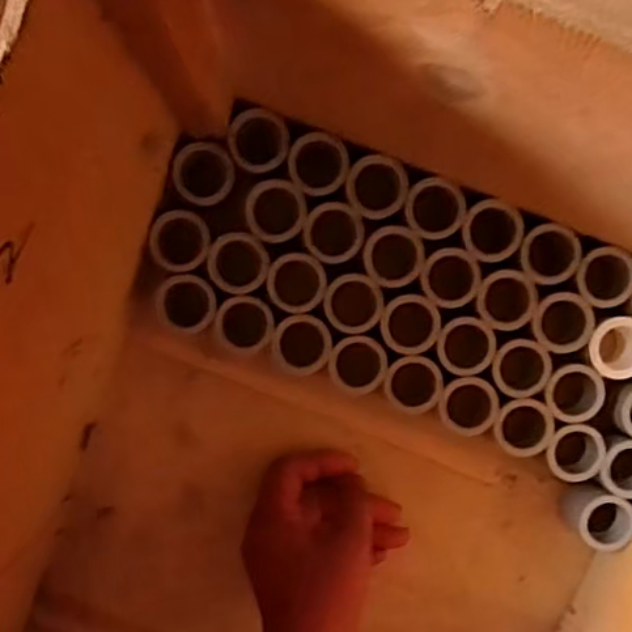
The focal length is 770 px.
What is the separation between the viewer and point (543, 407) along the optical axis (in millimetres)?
418

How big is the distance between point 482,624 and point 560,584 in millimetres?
54

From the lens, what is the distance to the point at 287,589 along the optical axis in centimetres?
36.6

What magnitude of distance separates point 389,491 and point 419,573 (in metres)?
0.054

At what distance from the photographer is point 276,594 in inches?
14.65

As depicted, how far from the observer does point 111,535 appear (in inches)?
17.41

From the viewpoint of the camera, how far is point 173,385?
17.58 inches

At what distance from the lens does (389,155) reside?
0.411m

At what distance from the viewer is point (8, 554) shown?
0.363 meters

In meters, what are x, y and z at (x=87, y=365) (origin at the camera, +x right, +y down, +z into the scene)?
(-0.115, 0.027, 0.383)

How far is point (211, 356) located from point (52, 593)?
0.175 metres

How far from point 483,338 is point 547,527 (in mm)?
130

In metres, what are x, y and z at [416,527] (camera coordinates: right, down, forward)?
(0.060, 0.129, 0.449)

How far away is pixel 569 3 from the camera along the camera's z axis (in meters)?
0.202

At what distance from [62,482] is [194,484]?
77mm

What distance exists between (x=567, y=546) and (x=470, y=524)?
2.42 inches

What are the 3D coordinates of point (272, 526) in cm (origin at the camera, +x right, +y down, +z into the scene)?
(-2.3, 11.2, 39.1)
